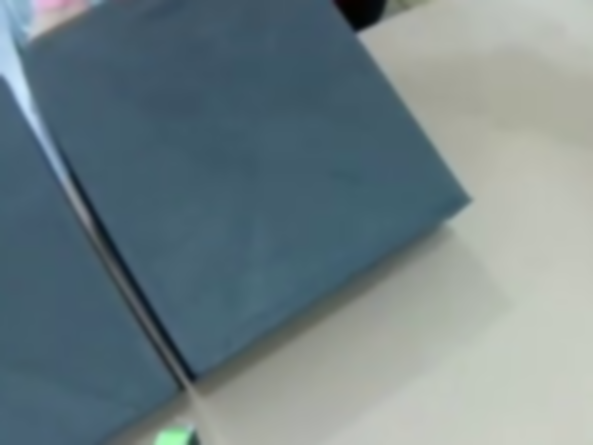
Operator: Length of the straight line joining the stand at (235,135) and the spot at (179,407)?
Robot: 18.5 centimeters
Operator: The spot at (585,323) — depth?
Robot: 49.7 centimeters
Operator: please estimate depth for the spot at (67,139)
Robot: 45.4 centimeters
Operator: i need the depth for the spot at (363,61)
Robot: 49.7 centimeters
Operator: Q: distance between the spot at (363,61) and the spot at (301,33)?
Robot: 4.8 centimeters
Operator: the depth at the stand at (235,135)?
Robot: 47.1 centimeters
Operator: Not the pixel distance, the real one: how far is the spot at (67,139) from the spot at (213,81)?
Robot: 10.4 centimeters
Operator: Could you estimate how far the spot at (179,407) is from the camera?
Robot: 47.8 centimeters
